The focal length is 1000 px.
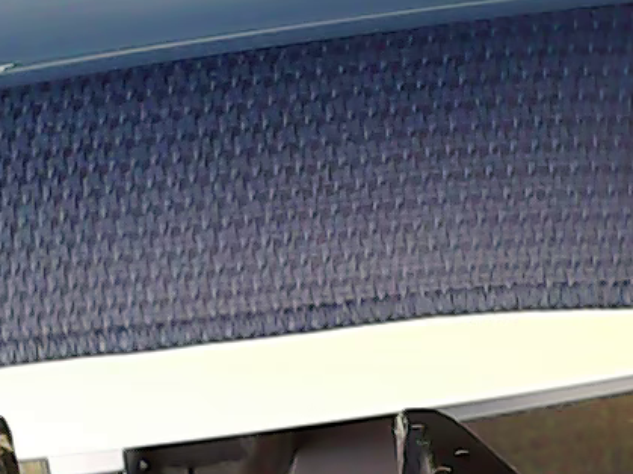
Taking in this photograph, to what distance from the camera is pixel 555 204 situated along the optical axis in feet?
1.195

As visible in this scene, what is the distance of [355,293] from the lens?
1.210 feet

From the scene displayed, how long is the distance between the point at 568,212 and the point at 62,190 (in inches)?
7.38

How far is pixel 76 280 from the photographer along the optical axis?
368 mm

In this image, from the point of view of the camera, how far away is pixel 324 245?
1.200 feet

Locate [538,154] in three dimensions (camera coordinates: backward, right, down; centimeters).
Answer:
(-36.2, 8.1, -3.0)

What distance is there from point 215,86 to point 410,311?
0.110 metres

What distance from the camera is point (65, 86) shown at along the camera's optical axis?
0.361 m

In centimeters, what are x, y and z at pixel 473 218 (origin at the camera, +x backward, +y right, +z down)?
(-36.5, 5.8, -0.7)

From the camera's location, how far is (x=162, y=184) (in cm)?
36.4

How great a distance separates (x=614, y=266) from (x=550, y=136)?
0.055 m

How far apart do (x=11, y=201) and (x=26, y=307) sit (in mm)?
40

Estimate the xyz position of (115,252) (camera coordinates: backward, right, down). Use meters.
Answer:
(-0.367, -0.075, 0.006)

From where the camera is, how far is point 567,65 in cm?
35.9

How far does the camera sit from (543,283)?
1.209 feet

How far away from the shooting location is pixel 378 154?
1.189 ft

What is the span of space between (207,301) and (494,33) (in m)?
0.144

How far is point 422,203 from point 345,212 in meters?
0.028
